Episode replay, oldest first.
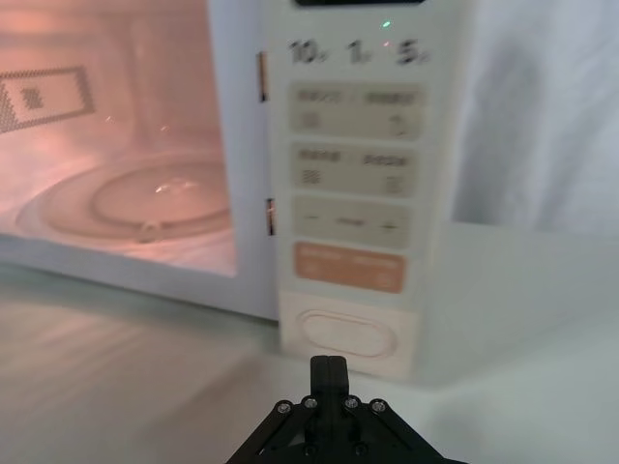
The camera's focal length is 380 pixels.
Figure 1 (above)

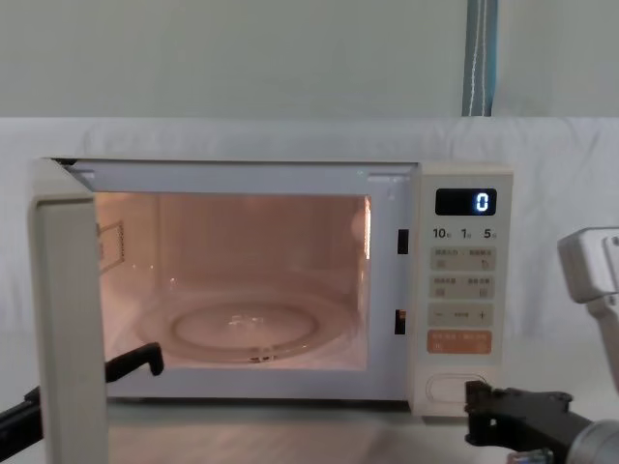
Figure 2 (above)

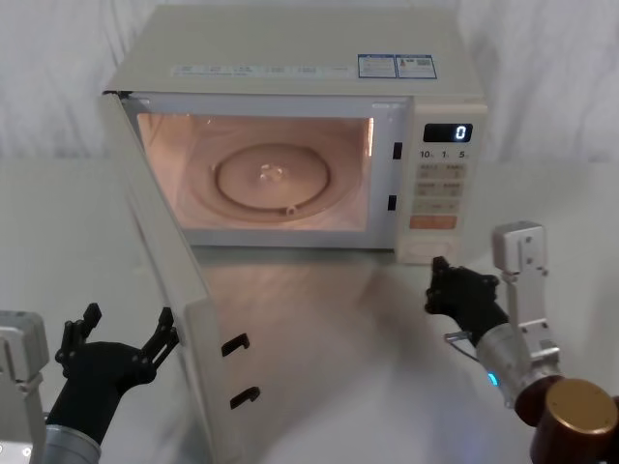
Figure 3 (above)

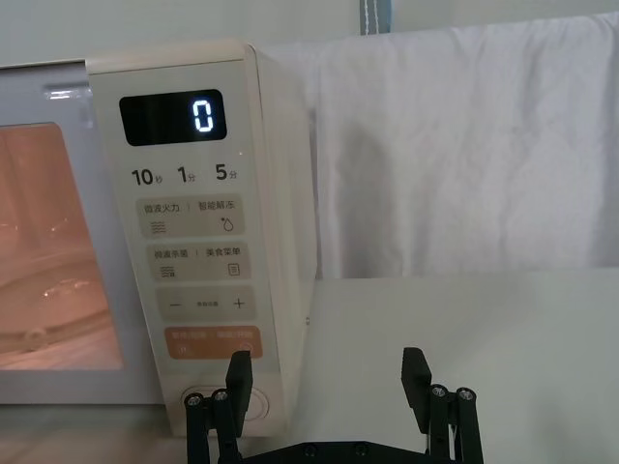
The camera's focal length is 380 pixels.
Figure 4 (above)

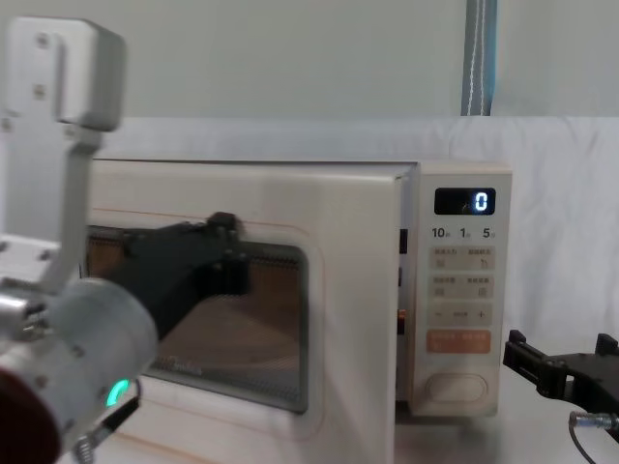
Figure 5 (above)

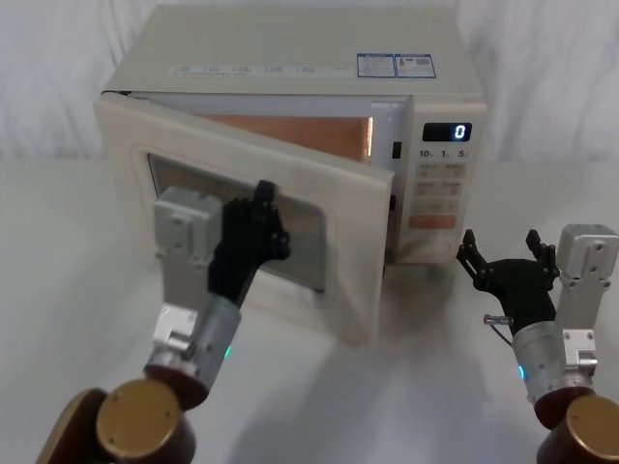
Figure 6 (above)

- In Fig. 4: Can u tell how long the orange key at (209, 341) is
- Around 0.06 m long.
